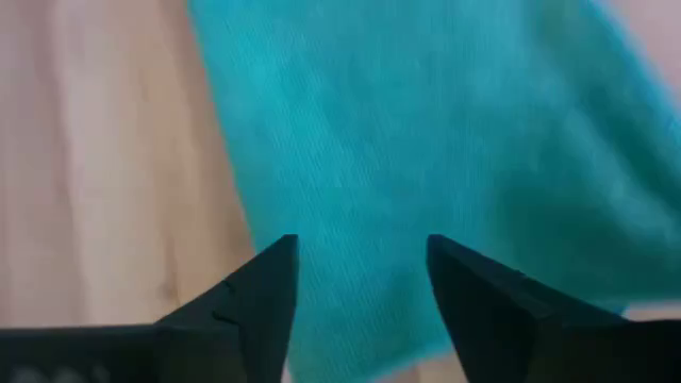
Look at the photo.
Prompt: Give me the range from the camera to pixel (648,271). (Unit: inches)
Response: Along the camera's viewing axis, pixel (648,271) is 4.3 in out.

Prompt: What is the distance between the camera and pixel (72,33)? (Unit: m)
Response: The estimated depth of pixel (72,33) from the camera is 0.178 m.

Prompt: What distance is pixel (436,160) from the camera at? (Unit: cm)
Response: Measured from the camera, pixel (436,160) is 12.9 cm away.

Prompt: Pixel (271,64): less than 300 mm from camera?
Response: Yes

